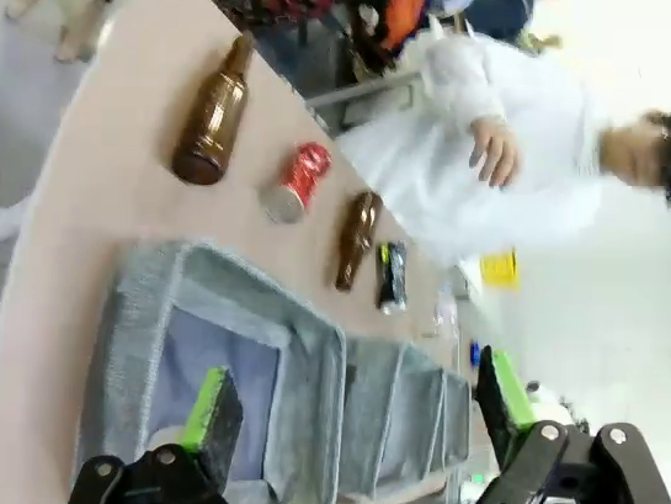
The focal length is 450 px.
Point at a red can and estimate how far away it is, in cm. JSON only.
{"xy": [288, 199], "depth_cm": 51.6}
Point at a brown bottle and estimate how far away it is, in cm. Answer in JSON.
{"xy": [203, 153], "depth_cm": 38.4}
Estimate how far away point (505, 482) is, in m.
0.078
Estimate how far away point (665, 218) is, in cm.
270.7
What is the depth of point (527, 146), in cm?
87.8
